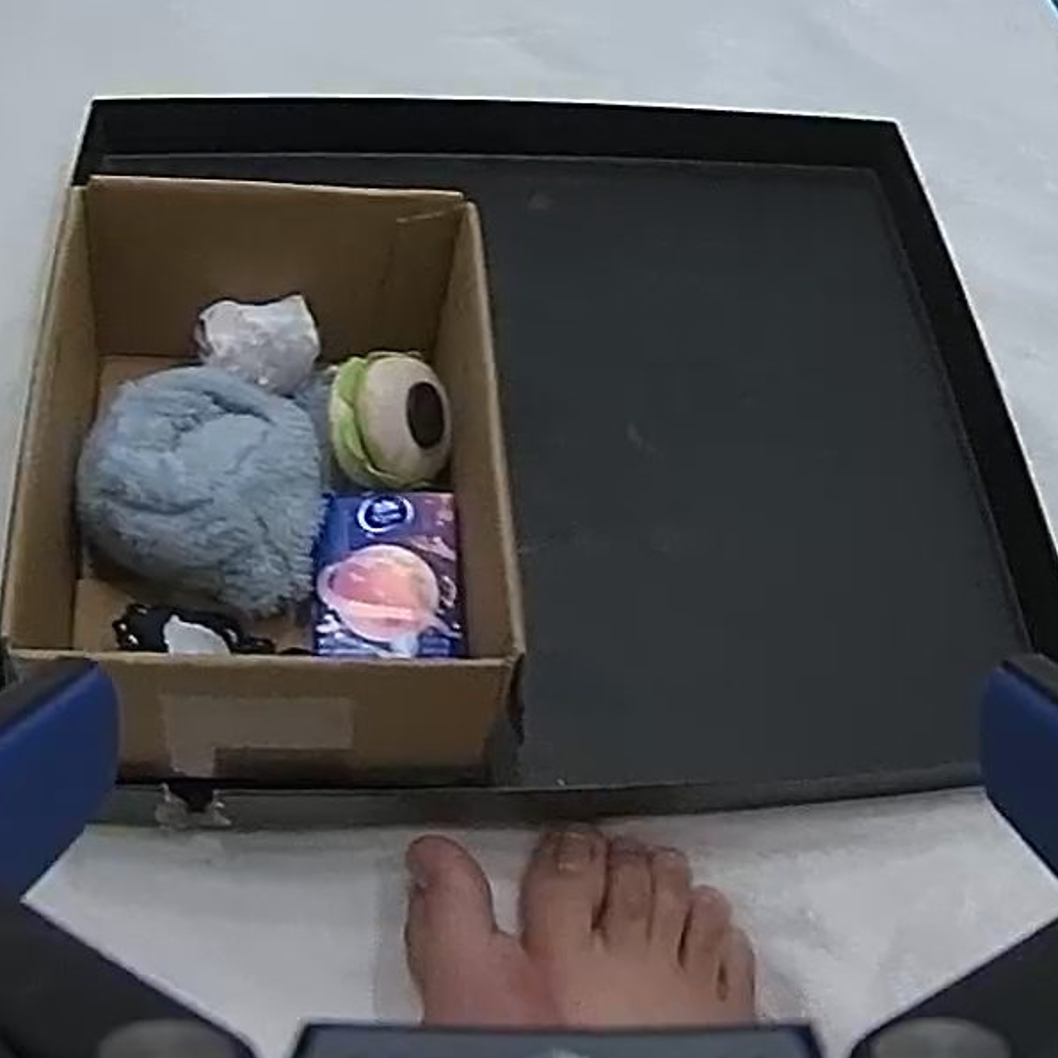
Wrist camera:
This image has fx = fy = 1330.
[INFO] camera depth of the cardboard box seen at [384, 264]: 20.8 inches.
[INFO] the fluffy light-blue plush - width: 3.5 inches.
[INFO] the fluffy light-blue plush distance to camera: 17.3 inches.
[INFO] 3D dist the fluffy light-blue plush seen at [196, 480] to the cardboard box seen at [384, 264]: 5.1 inches.
